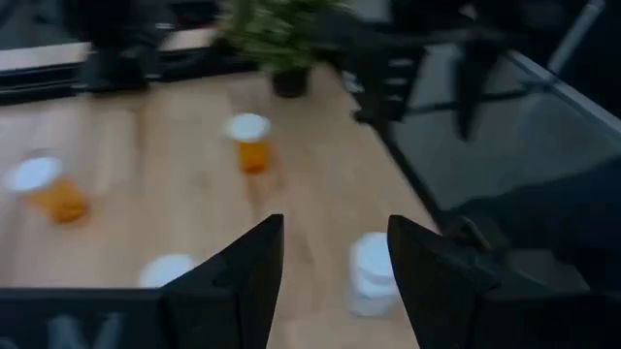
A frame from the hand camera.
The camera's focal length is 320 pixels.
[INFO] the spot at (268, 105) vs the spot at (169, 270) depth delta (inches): 10.1
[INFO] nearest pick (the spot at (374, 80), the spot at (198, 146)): spot at (374, 80)
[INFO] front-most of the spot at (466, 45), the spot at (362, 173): spot at (466, 45)
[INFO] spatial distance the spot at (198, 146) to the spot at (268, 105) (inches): 5.3
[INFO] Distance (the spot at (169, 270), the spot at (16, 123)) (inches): 16.5
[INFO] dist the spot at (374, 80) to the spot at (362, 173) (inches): 7.8
